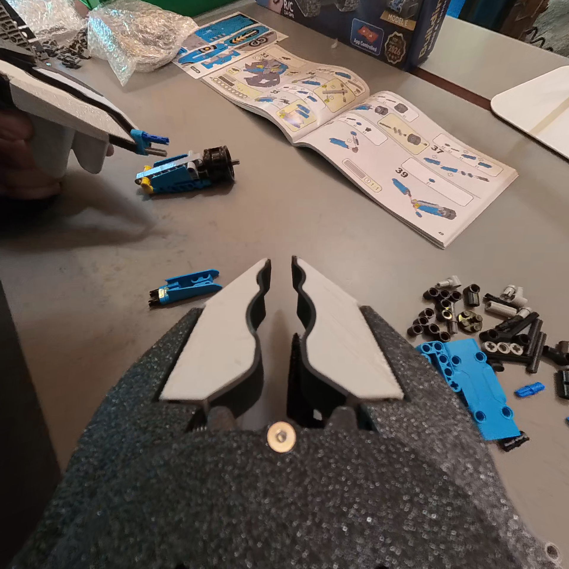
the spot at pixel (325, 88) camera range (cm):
28
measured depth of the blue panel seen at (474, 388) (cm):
15
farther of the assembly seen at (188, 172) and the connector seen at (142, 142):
assembly
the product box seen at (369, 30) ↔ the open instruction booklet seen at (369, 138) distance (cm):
20
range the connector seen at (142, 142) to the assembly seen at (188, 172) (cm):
5
